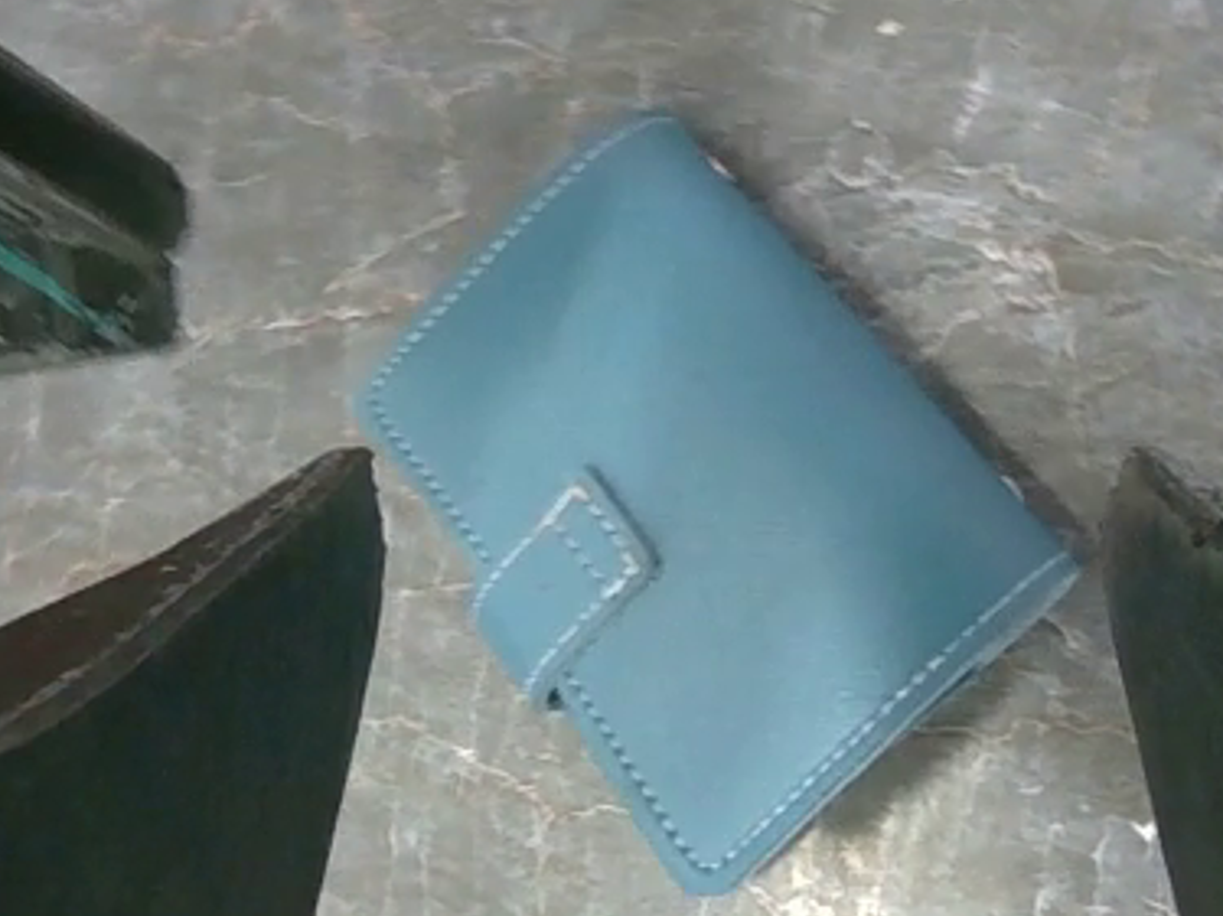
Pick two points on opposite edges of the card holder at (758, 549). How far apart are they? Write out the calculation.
Real span ≈ 7.8 cm
Edges: (501, 659), (868, 331)
Apparent span = sqrt((868 - 501)^2 + (659 - 331)^2) = 492 px
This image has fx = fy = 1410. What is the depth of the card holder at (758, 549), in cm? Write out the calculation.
Distance = focal length * real span / apparent span = 1410 * 7.8 / 492 = 22.4 cm
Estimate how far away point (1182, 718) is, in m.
0.122
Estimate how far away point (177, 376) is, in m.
0.300
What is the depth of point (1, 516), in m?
0.319
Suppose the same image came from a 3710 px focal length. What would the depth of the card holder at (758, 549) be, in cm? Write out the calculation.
Distance = focal length * real span / apparent span = 3710 * 7.8 / 492 = 58.8 cm
